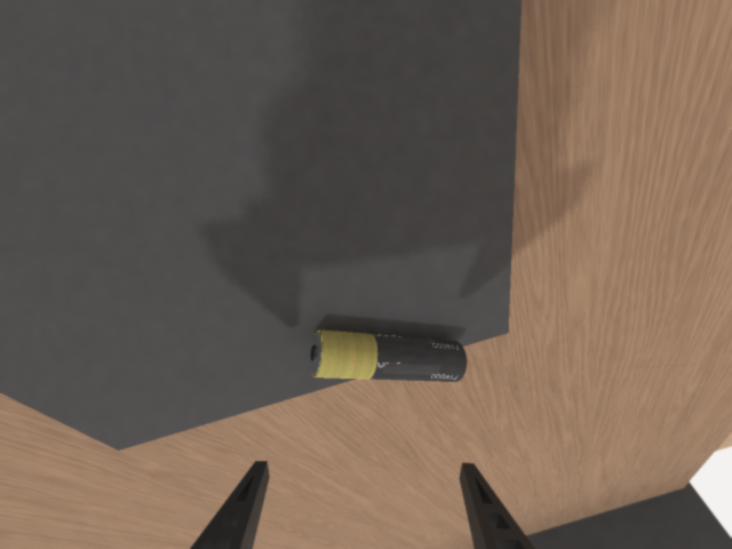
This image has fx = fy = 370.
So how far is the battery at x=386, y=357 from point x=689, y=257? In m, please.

My estimate is 0.144 meters.

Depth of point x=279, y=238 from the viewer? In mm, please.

Close to 116 millimeters.

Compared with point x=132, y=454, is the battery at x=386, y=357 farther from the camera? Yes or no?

no

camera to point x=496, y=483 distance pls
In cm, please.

Somewhere near 35.6 centimeters.

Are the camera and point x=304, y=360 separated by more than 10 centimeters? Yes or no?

yes

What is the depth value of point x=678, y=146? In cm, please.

Roughly 12.3 centimeters.

